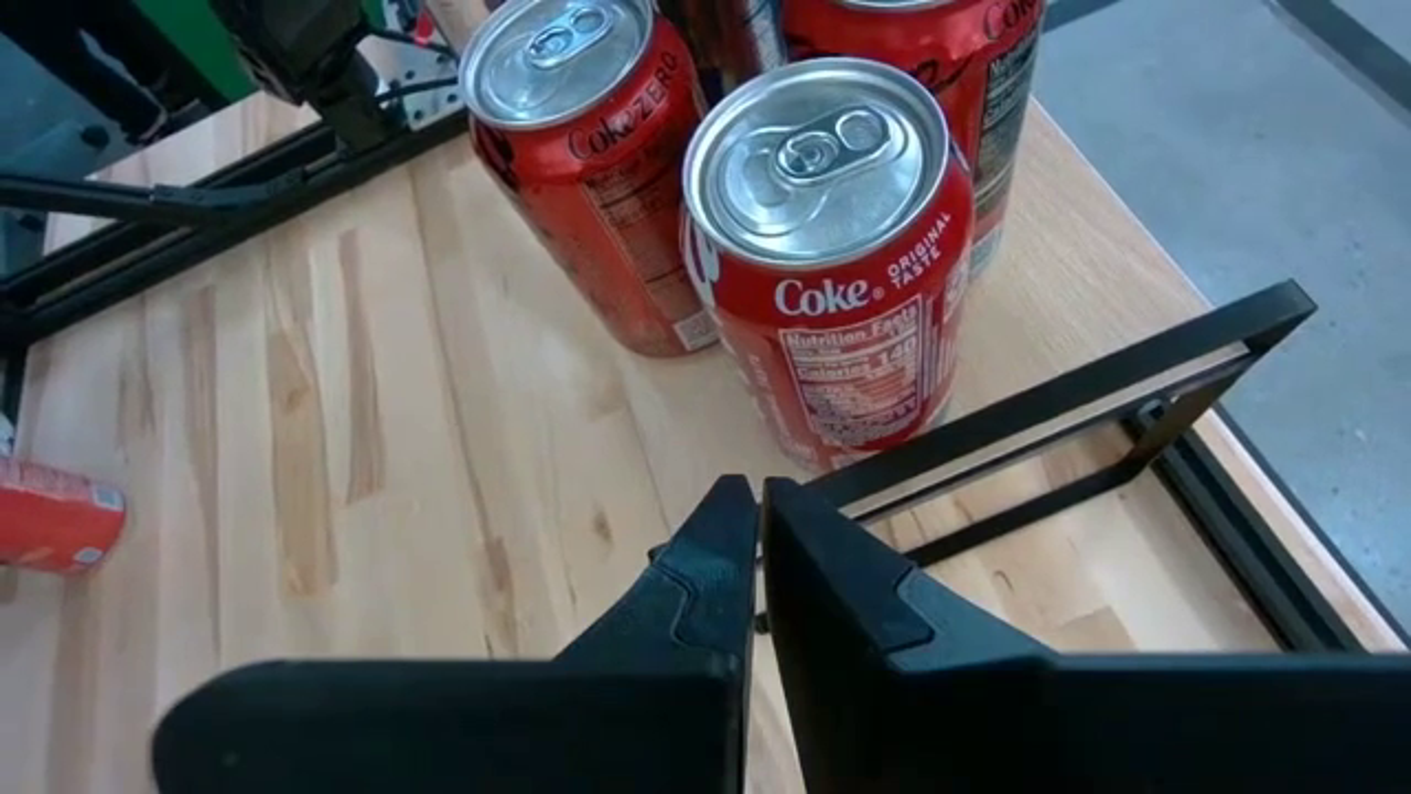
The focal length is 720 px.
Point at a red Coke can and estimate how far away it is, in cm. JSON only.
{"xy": [827, 243], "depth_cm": 13.9}
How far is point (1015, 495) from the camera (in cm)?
36.1
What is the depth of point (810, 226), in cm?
14.2
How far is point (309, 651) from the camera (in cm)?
43.0
